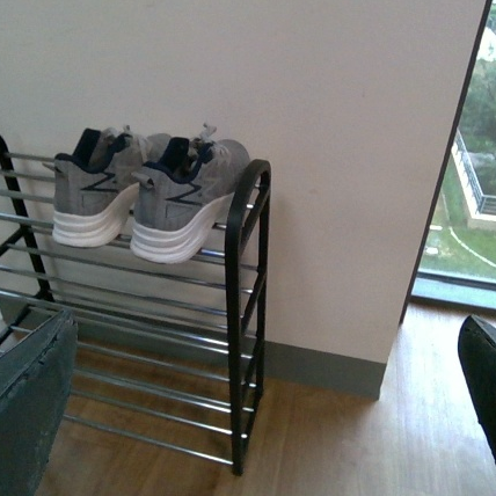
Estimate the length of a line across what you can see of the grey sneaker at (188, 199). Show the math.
Actual span ≈ 10.6 cm
Edges: (137, 171), (218, 215)
Span in pixels = √((218 − 137)² + (215 − 171)²) = 92 px
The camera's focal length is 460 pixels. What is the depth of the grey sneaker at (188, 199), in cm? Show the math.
Distance from the camera = focal length × actual span ÷ span in pixels = 460 × 10.6 ÷ 92 = 53.0 cm
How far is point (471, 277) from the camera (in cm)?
119.0
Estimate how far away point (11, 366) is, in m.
0.08
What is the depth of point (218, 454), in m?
0.84
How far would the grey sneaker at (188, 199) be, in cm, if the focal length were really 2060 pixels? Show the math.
Distance from the camera = focal length × actual span ÷ span in pixels = 2060 × 10.6 ÷ 92 = 237.3 cm
